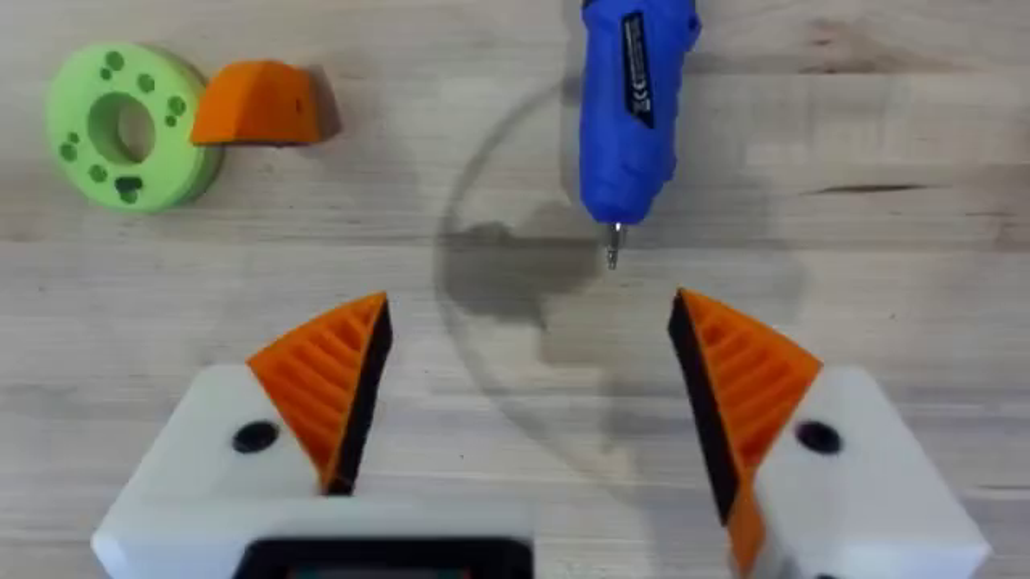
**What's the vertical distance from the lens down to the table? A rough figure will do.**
The lens's height over the table is 33cm.

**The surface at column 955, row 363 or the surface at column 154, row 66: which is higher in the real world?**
Of the surface at column 955, row 363 and the surface at column 154, row 66, the surface at column 154, row 66 is higher.

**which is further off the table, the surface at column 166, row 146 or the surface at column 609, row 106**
The one that's higher is the surface at column 609, row 106.

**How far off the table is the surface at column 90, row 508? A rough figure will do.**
Measured up from the table, the surface at column 90, row 508 is at 0cm.

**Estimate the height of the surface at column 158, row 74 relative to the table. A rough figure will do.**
Relative to the table, the height of the surface at column 158, row 74 is 2cm.

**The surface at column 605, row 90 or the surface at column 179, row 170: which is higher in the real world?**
The one that's higher is the surface at column 605, row 90.

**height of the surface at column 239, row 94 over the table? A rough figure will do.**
The surface at column 239, row 94 is 7cm above the table.

